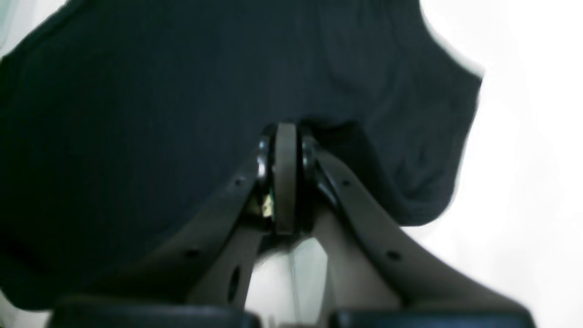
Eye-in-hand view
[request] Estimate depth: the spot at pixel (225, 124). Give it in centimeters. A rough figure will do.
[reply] 21 centimetres
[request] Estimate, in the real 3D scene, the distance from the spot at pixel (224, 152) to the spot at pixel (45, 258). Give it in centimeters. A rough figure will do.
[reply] 17 centimetres
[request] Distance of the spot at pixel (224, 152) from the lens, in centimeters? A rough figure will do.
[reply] 21 centimetres
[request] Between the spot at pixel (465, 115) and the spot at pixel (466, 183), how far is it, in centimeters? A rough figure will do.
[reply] 6 centimetres
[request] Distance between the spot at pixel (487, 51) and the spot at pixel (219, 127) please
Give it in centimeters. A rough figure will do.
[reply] 24 centimetres
